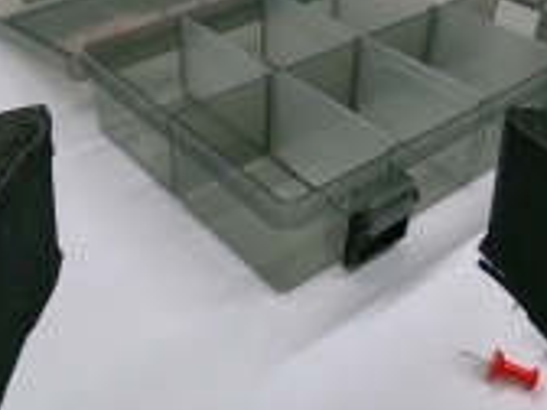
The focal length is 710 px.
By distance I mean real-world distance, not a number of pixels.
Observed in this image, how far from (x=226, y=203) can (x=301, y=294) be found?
0.132ft

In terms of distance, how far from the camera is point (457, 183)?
27.9cm

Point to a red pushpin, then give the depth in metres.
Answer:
(516,369), 0.213 metres

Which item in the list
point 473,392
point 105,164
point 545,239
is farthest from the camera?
point 105,164

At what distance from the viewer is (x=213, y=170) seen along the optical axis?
0.23 m

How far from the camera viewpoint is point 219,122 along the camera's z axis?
10.51 inches

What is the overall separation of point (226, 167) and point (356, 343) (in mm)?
68

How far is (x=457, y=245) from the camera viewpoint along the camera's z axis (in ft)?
0.85

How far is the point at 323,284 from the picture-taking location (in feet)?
0.80

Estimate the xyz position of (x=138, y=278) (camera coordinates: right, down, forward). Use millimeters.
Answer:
(-47, 25, 244)

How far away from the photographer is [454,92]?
27.0 cm

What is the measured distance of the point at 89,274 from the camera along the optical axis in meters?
0.24

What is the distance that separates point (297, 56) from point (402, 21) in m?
0.05

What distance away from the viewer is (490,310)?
23.7 cm

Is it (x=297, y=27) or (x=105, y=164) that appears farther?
(x=297, y=27)

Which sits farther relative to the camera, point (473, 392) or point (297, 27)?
point (297, 27)

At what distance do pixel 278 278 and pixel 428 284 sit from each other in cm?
5.2

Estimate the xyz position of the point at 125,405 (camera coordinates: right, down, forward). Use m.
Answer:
(-0.043, 0.057, 0.204)
